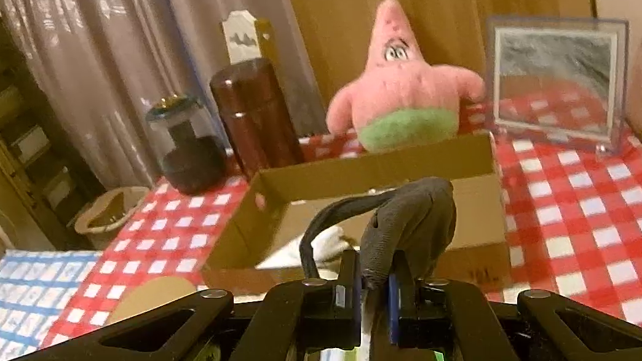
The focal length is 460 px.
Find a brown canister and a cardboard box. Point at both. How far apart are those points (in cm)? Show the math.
Brown canister: pixel (248, 96), depth ≈ 68.5 cm
Cardboard box: pixel (279, 204), depth ≈ 66.7 cm
Gap across the image ≈ 17.1 cm
Depth gap = 68.5 − 66.7 = 1.8 cm
Distance = √(gap across the image² + depth gap²) = √(17.1² + 1.8²) = 17.2 cm
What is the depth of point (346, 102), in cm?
69.5
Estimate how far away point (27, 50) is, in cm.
184.9
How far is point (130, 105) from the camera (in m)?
1.917
